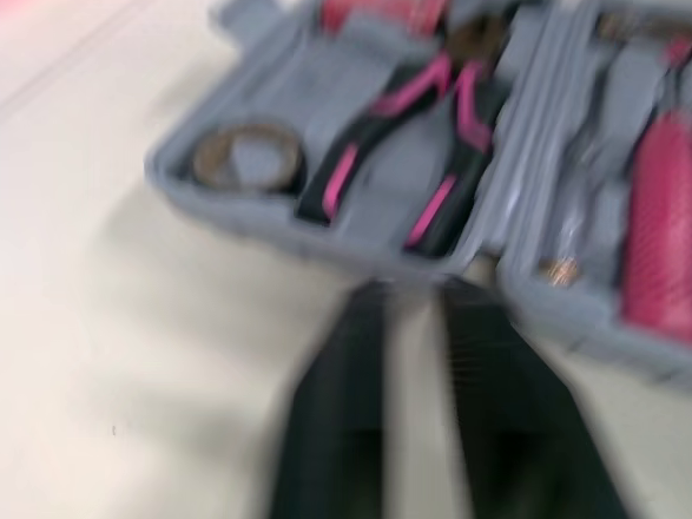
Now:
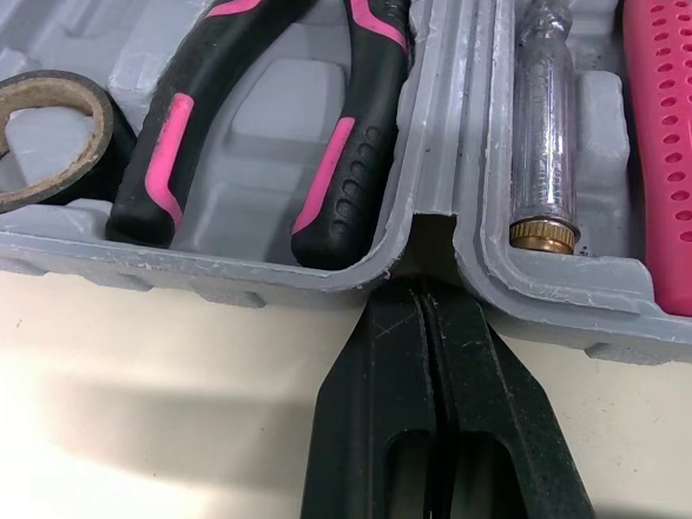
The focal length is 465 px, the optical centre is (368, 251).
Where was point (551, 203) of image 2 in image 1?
moved
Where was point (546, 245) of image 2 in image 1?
moved
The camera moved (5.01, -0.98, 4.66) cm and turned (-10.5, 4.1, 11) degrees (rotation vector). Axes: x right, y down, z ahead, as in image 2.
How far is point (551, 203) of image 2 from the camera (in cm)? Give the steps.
Match in image 1: it moved, so can't triangulate
Estimated depth ≈ 8.4 cm
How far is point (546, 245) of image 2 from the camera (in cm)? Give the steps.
Match in image 1: it moved, so can't triangulate
Estimated depth ≈ 8.1 cm
